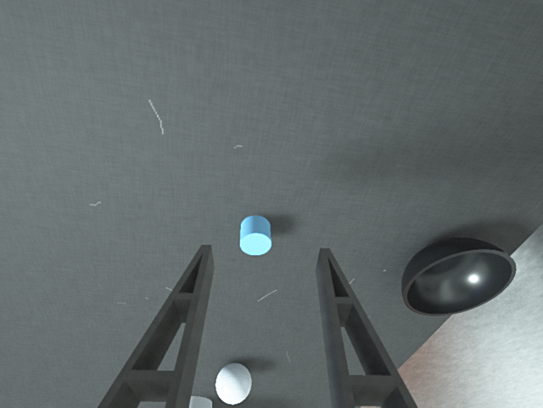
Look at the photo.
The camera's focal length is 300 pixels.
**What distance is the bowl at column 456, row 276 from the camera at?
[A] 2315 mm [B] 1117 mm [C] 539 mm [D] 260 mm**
[D]

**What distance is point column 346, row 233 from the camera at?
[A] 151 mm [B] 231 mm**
[B]

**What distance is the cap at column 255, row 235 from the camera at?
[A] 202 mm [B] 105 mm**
[A]

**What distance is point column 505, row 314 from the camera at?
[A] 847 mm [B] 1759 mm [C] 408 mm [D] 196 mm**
[B]

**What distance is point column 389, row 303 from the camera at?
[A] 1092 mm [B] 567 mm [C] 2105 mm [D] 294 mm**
[D]

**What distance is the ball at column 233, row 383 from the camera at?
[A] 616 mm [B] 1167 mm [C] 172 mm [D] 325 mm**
[D]

